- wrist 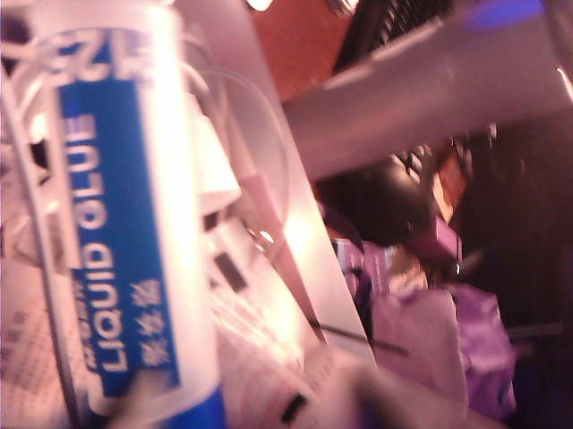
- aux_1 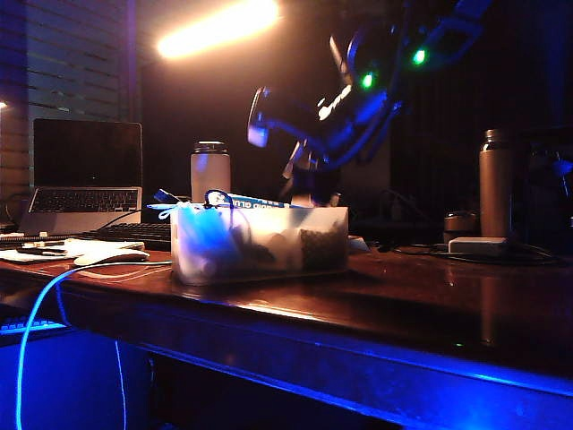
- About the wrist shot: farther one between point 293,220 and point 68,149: Point 293,220.
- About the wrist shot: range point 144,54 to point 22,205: 2.1 in.
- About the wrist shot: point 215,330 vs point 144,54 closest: Point 144,54.
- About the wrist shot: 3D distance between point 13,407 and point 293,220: 4.7 in.
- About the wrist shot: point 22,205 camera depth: 4.4 in.
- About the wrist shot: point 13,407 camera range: 4.1 in.
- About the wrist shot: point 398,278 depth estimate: 15.6 in.
